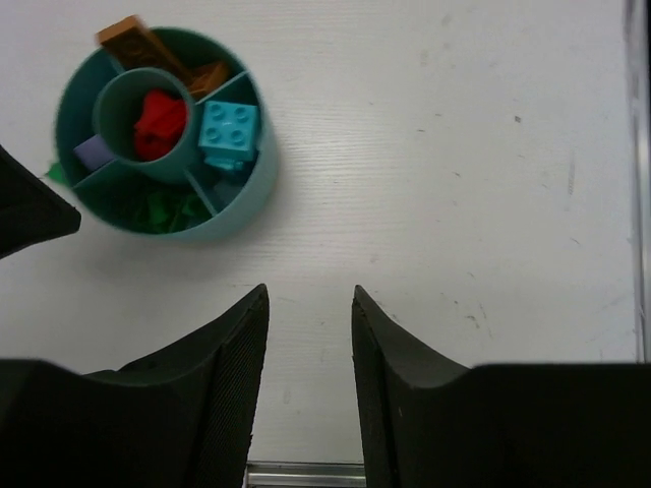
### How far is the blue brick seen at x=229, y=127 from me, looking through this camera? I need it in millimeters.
256 millimeters

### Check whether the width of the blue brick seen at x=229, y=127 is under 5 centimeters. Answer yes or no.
Yes

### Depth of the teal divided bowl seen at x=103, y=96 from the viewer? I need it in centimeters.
25.0 centimeters

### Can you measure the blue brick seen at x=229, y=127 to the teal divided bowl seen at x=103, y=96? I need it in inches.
3.2 inches

